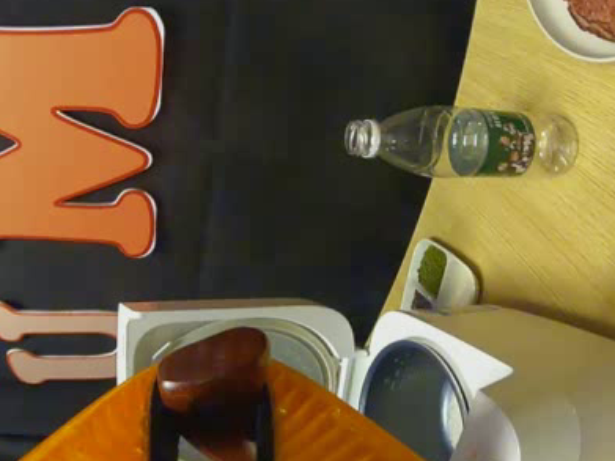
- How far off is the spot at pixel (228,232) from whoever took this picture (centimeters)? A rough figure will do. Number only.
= 69
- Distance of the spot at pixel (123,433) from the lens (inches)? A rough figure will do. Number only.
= 4
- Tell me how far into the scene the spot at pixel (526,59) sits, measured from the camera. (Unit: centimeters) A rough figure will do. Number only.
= 47
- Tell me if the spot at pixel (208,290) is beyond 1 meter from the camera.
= No.
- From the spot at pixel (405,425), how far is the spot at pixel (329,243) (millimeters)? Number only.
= 339
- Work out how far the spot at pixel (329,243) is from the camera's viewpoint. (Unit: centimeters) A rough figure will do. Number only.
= 74
